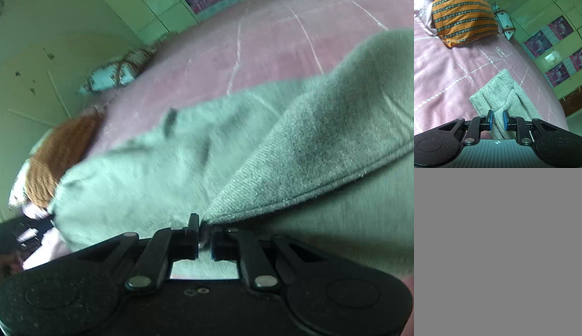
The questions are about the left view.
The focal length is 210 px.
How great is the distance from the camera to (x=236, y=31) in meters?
0.552

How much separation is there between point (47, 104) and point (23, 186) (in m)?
0.649

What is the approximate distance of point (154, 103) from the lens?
1.818 ft

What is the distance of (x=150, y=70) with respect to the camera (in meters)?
0.848

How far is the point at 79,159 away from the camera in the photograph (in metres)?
0.681

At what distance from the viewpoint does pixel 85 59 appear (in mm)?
1229

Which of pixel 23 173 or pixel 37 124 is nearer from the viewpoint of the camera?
pixel 23 173

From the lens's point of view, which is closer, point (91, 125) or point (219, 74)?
point (219, 74)

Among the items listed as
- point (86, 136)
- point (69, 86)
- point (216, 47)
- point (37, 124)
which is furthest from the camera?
point (69, 86)

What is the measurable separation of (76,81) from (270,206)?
1505 mm

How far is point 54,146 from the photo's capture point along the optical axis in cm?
64.4

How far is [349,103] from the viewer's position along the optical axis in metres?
0.122

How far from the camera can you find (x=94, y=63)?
1299 millimetres

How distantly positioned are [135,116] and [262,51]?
0.378m

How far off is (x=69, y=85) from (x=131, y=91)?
712mm

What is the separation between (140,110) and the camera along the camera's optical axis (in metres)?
0.578

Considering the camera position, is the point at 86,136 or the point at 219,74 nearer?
the point at 219,74

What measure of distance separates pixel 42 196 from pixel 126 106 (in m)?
0.447

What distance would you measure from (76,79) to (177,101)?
1.162 m

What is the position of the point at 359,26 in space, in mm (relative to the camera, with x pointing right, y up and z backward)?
(280, 263, -255)

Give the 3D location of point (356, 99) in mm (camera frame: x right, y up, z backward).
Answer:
(107, 50, -121)

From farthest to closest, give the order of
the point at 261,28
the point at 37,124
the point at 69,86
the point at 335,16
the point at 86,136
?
the point at 69,86
the point at 37,124
the point at 86,136
the point at 261,28
the point at 335,16

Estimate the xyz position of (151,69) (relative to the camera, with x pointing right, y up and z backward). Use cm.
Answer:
(-23.4, 41.9, -83.1)
